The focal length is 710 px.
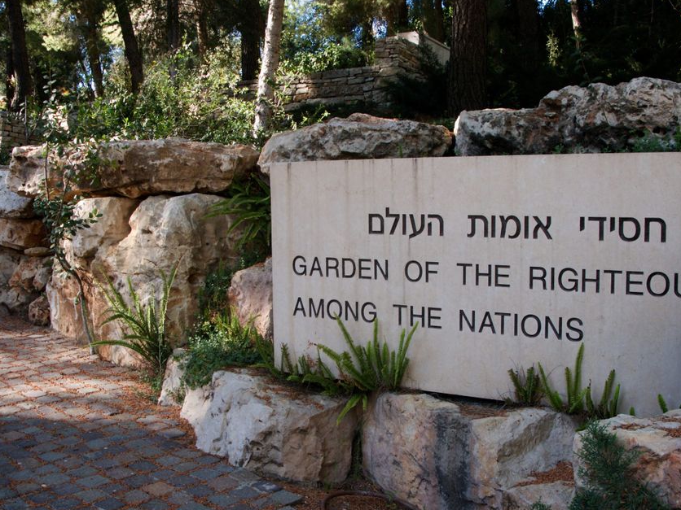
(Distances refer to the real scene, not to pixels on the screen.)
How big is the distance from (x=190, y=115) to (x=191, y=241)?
358 centimetres

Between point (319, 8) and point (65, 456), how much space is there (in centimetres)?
1805

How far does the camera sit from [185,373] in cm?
535

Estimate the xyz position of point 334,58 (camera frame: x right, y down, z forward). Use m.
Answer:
(-0.11, -3.66, 13.22)

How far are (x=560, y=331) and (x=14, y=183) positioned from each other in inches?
237

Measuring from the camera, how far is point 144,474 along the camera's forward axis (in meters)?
4.24

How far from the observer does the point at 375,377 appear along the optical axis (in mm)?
4501

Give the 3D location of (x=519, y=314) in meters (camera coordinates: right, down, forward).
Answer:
(1.02, 0.34, 4.05)

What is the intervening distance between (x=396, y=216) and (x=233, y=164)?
2477 millimetres

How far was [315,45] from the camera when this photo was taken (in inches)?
623

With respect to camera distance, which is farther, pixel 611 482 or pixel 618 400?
pixel 618 400

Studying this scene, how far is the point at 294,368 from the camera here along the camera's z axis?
4.81m

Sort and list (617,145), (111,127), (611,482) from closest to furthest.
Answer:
(611,482), (617,145), (111,127)

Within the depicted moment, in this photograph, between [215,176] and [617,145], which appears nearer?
[617,145]

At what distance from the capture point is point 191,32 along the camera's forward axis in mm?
18565

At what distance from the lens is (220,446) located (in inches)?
184

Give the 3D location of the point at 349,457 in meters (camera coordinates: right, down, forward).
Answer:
(0.06, 1.34, 4.69)

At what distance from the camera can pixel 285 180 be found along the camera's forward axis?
4825 mm

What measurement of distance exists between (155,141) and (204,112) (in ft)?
9.33

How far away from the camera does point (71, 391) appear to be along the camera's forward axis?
5.63 m

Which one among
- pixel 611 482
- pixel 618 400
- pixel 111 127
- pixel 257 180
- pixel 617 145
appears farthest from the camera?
pixel 111 127

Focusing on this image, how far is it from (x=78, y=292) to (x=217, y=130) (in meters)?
2.70

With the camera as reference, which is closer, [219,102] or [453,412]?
[453,412]
